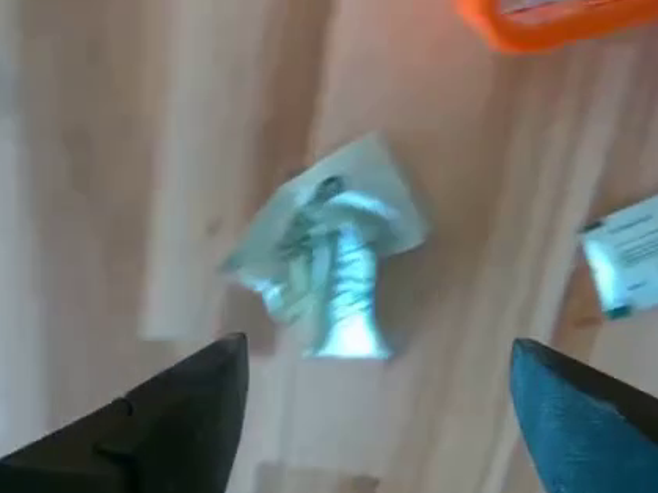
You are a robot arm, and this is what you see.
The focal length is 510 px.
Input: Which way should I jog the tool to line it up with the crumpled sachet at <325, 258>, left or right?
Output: Left
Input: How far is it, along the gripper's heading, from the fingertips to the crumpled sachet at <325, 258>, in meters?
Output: 0.05m
